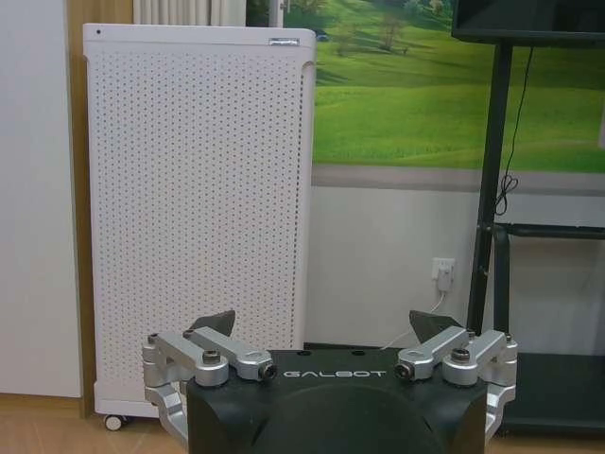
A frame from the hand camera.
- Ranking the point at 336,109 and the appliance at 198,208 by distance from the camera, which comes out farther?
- the point at 336,109
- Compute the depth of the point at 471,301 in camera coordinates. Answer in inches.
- approximately 51.6in
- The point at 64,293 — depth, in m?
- approximately 0.988m
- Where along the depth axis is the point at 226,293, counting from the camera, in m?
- approximately 0.943m
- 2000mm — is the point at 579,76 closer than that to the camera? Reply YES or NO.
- YES
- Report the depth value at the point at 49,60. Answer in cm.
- approximately 90.8cm
